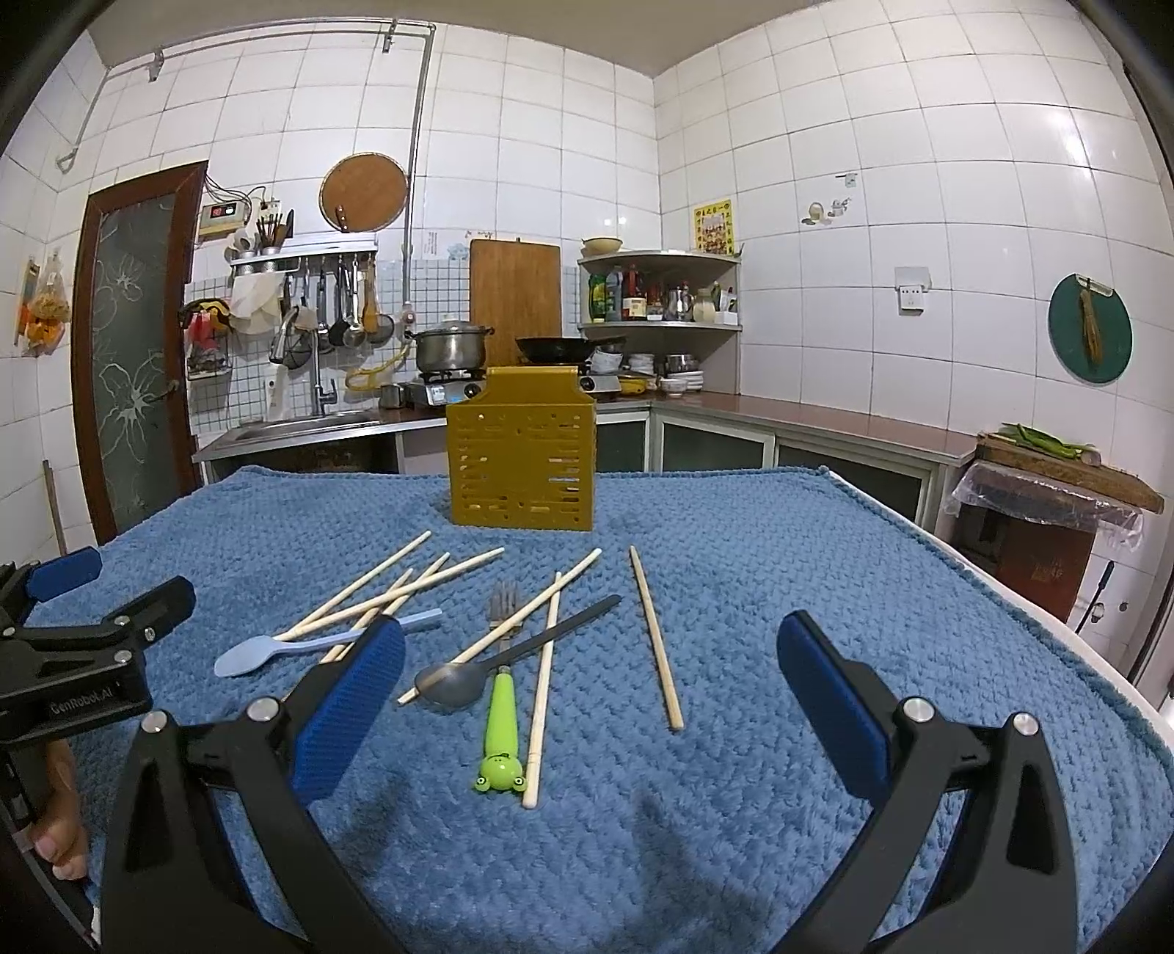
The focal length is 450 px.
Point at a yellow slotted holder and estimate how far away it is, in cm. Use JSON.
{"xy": [523, 459], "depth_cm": 45.3}
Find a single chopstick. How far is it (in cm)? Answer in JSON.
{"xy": [654, 637], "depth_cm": 27.9}
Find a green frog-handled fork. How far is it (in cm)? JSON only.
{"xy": [502, 712], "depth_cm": 20.7}
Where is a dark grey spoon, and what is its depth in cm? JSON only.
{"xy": [499, 657], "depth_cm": 25.4}
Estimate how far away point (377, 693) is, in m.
0.09
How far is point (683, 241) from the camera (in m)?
2.07
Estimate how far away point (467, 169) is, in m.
1.58
